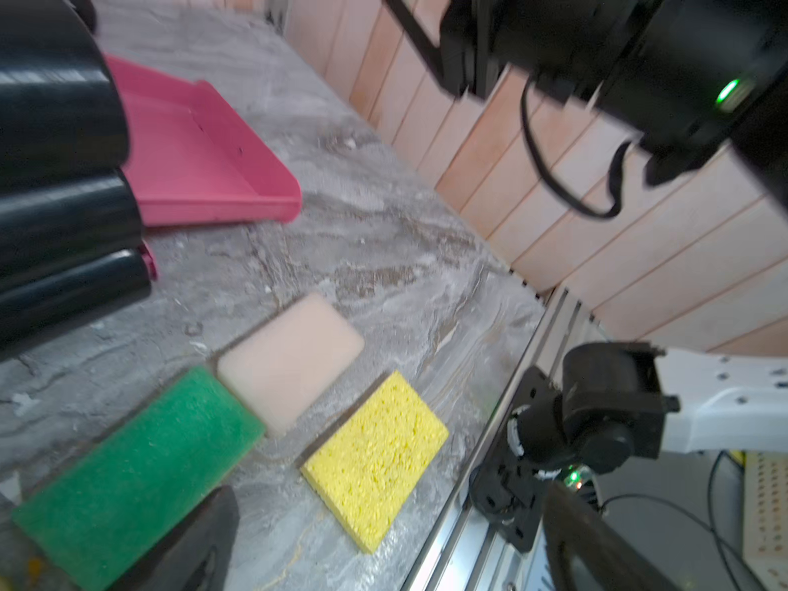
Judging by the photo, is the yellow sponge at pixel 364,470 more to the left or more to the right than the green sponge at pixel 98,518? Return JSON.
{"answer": "right"}
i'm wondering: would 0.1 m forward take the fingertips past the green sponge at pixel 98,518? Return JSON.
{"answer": true}
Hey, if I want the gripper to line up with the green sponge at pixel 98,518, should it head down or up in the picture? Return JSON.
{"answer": "down"}
